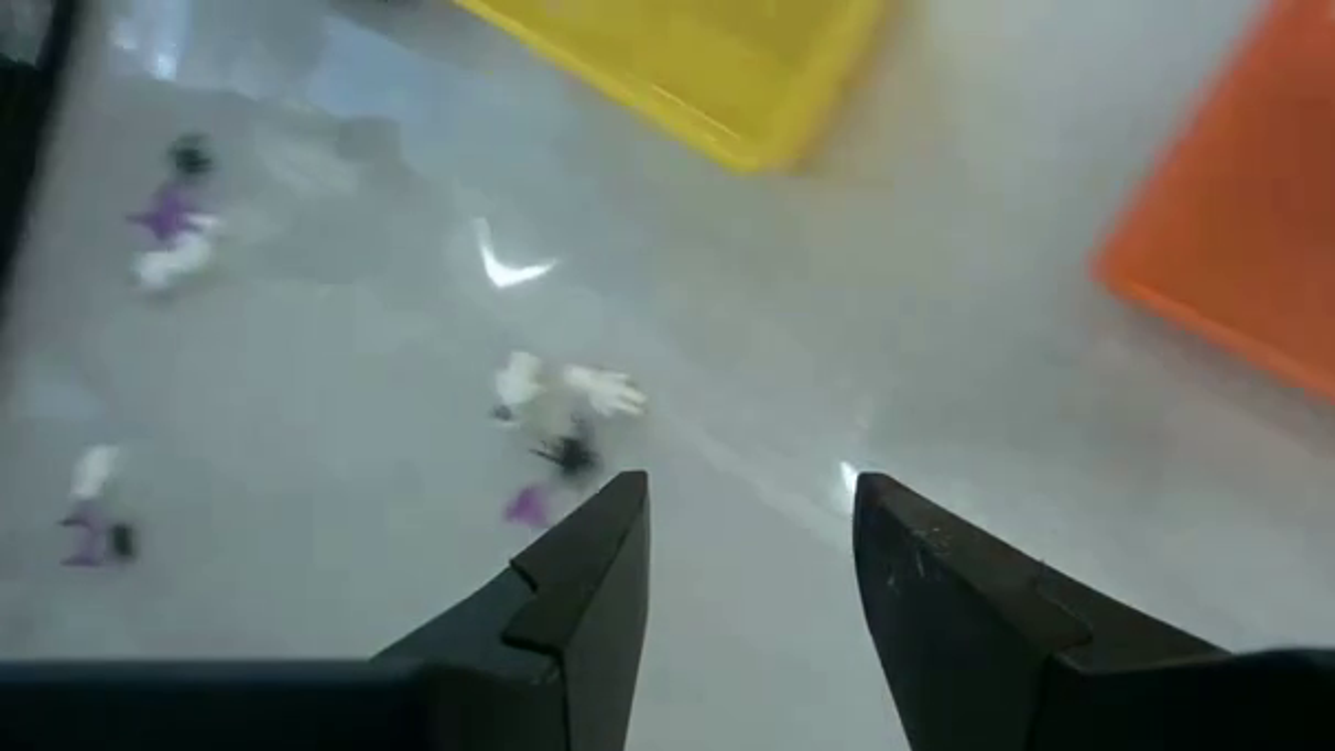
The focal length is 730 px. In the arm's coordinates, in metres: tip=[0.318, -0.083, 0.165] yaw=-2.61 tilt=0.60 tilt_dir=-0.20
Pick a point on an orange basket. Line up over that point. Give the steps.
Orange basket: pixel (1261, 241)
Going straight down, the gripper lands at: (945, 457)
Error right in the picture ~ 0.093 m
Error up in the picture ~ 0.068 m
Picture right, in the arm's axes = (cos(yaw), sin(yaw)) = (cos(-2.61), sin(-2.61)) = (-0.862, -0.507)
Picture up, in the arm's axes = (-sin(yaw), cos(yaw)) = (0.507, -0.862)
Move = error right * picture right + error up * picture up = 0.093 * (-0.862, -0.507) + 0.068 * (0.507, -0.862) = (-0.046, -0.106) m
Goal = tip + move = (0.318, -0.083) + (-0.046, -0.106) = (0.272, -0.189) m
Distance to move = sqrt((-0.046)**2 + (-0.106)**2) = 0.116 m
Lined up before the move (within 0.02 m)? 0.116 >= 0.02, so no
